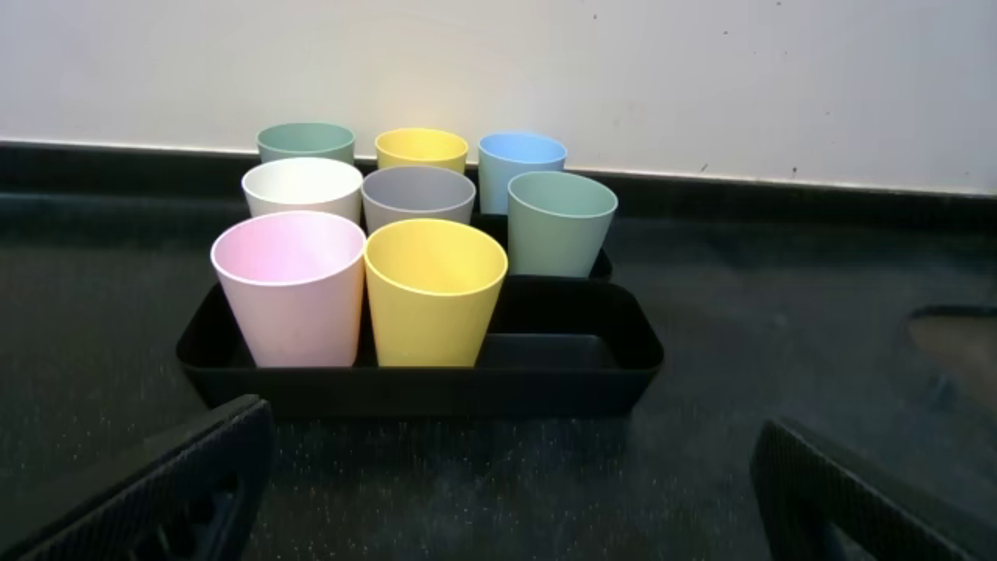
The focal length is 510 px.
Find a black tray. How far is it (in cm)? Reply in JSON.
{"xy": [572, 352], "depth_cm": 35.1}
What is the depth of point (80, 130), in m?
0.477
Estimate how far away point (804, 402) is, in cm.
32.9
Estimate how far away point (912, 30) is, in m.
0.466
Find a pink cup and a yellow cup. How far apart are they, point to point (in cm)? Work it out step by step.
Pink cup: pixel (285, 256), depth ≈ 29.1 cm
Yellow cup: pixel (433, 259), depth ≈ 31.2 cm
Difference in the image plane ≈ 8.4 cm
Depth difference = 31.2 - 29.1 = 2.1 cm
Distance = √(difference in the image plane² + depth difference²) = √(8.4² + 2.1²) = 8.7 cm
